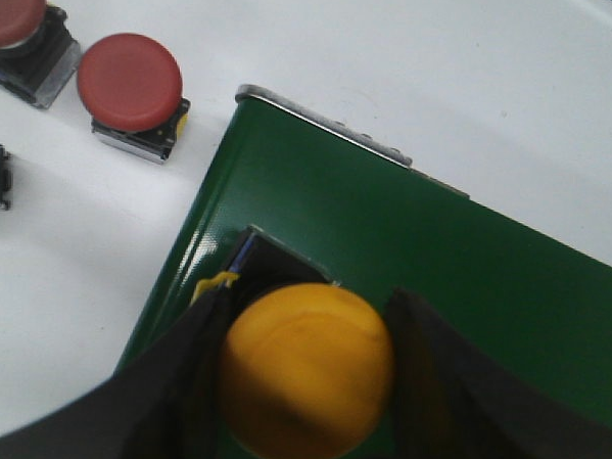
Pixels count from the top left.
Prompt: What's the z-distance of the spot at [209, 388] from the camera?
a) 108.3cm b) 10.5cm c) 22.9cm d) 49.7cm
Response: b

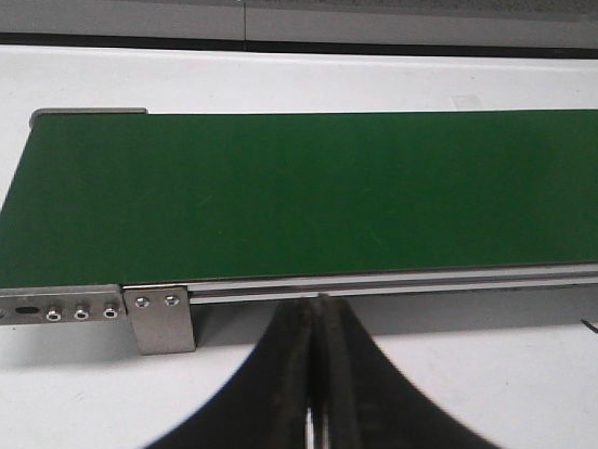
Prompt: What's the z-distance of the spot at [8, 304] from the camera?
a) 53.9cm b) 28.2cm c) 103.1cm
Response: b

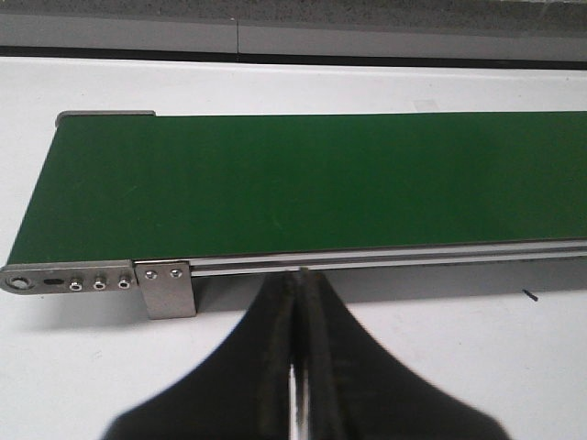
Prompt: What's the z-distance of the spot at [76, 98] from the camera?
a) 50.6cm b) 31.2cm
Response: a

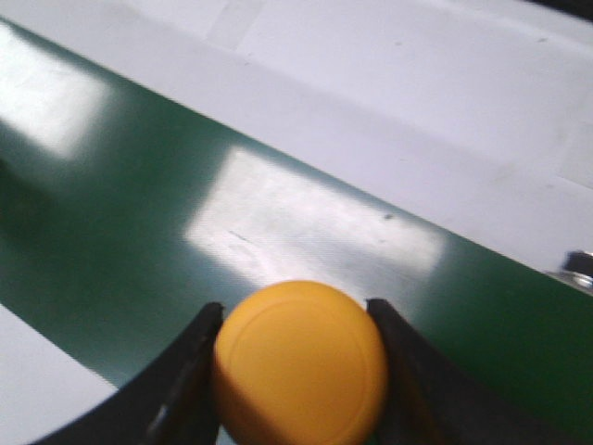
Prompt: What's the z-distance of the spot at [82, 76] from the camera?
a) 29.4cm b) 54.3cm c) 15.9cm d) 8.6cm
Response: a

